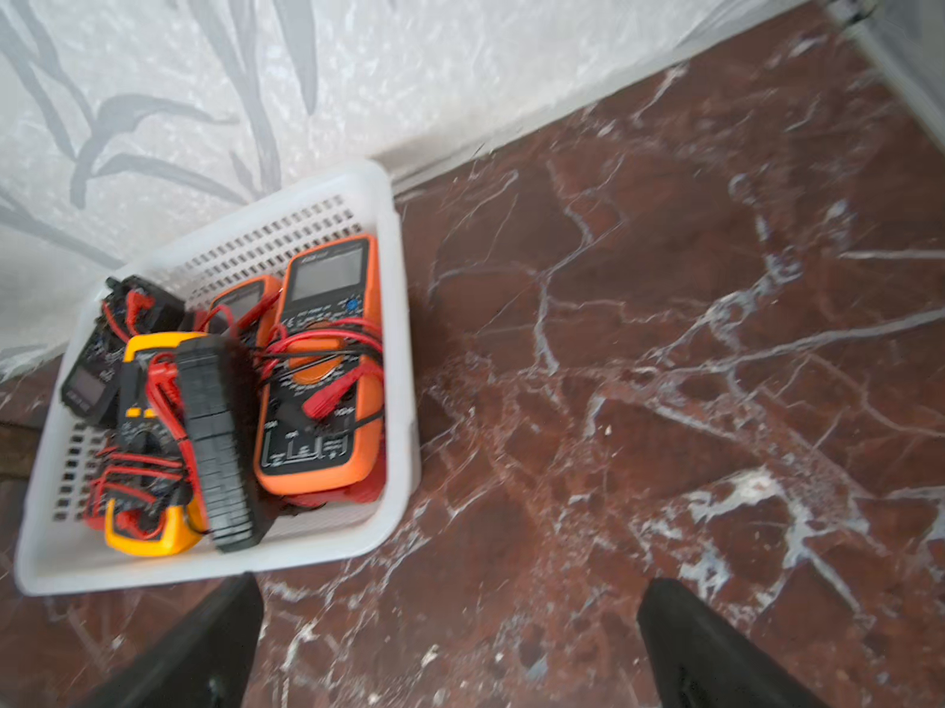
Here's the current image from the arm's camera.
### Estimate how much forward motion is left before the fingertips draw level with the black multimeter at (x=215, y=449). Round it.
12 cm

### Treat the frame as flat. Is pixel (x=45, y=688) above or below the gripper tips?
Below

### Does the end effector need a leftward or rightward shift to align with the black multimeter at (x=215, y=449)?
Left

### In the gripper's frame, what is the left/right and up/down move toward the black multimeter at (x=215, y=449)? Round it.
Left by 13 cm, down by 6 cm

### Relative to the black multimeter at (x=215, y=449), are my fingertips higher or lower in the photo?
Lower

